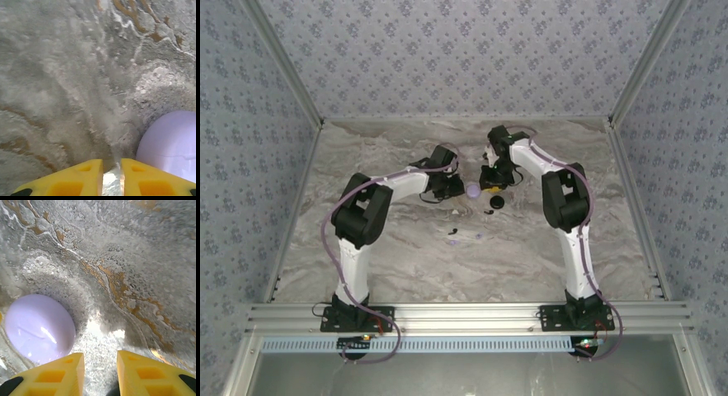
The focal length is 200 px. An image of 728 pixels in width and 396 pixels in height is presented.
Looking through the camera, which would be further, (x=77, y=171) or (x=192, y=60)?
(x=192, y=60)

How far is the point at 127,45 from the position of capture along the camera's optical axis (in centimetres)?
9.0

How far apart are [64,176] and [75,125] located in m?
0.022

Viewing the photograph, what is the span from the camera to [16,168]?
0.258 ft

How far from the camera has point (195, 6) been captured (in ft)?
0.337

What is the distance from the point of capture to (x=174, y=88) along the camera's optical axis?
106 mm

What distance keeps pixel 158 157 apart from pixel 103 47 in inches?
2.19

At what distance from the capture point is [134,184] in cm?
6.6

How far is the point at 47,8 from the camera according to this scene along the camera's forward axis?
73 millimetres

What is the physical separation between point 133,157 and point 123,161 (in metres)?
0.020

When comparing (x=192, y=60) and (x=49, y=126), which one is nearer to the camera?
(x=49, y=126)

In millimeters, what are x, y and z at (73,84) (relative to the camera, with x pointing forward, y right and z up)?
(83, -10, 6)

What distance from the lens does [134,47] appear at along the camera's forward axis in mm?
91

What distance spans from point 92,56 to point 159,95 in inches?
1.69

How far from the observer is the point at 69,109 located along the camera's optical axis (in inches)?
3.29

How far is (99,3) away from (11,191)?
0.084 meters

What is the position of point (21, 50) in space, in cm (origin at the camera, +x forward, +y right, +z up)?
(7.2, -2.7, 1.7)

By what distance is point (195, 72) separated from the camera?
4.36 inches

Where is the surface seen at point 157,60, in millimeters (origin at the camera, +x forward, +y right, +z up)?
(98, 30, 19)

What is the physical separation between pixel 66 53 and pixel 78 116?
1.06 inches
